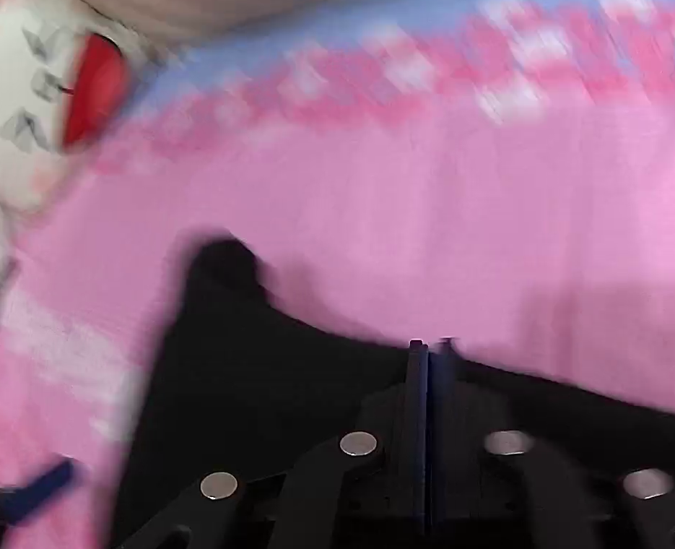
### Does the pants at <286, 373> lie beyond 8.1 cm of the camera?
Yes

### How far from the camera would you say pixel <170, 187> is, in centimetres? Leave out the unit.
35.2

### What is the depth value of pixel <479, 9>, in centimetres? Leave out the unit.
27.8

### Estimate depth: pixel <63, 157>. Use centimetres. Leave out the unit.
58.7

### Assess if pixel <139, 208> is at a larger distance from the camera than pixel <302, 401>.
Yes

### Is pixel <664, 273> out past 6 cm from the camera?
Yes

